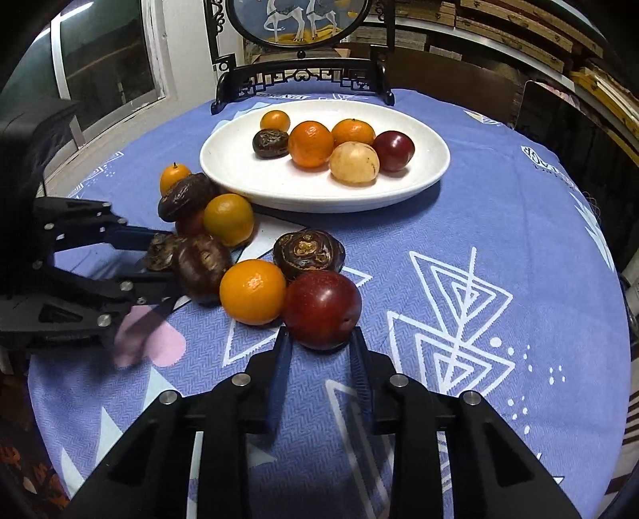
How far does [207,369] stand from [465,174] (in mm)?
306

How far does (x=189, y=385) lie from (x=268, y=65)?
1.935 feet

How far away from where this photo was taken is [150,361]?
0.117m

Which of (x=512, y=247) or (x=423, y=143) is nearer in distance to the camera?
(x=512, y=247)

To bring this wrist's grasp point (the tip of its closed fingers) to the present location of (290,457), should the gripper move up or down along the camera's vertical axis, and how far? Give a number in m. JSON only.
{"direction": "down", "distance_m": 0.050}

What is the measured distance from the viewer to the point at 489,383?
10.5 cm

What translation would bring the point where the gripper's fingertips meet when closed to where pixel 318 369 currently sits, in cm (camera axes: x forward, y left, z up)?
(-1.0, 0.3, -1.3)

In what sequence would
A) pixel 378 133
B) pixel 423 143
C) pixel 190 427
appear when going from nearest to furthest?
pixel 190 427 → pixel 423 143 → pixel 378 133

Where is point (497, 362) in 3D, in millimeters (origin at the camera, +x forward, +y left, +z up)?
(113, -106, -54)

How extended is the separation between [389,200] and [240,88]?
52.4cm

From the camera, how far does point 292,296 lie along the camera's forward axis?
0.115 metres

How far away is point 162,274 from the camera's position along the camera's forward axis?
127mm

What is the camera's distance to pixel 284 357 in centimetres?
10.2

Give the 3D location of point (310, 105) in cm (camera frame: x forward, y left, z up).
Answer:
(29.3, 1.5, 23.7)

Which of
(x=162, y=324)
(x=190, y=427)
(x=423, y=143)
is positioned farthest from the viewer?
(x=423, y=143)

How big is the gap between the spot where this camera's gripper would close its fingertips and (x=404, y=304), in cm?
5.3

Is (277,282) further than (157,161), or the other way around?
(157,161)

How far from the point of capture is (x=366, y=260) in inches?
6.37

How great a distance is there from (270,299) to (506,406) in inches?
5.76

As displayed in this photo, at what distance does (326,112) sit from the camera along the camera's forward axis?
0.295 meters

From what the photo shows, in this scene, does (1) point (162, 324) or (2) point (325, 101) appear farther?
(2) point (325, 101)

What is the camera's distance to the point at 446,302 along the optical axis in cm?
14.0

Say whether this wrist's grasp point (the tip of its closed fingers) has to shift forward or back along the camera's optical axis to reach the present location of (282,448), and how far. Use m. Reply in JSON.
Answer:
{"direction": "back", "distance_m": 0.036}

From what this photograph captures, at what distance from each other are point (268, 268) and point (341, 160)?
119 millimetres

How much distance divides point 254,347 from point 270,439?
0.051 meters

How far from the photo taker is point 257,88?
0.439 m

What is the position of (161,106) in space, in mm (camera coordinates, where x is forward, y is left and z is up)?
(893, 867, 897)
